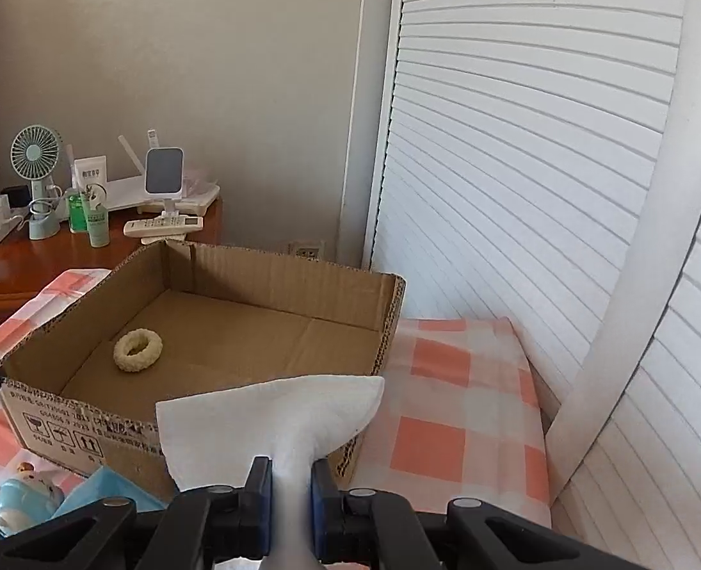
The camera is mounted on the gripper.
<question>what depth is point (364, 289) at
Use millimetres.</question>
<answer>Looks like 454 mm.</answer>
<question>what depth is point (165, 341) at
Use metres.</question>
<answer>Depth: 0.411 m.</answer>
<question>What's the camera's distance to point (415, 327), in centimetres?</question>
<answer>Somewhere near 52.0 cm.</answer>
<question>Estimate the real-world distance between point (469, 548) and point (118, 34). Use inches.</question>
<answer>approx 40.6 in</answer>
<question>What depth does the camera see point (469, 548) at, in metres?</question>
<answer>About 0.072 m from the camera.</answer>
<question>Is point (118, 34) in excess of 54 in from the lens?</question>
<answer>no</answer>
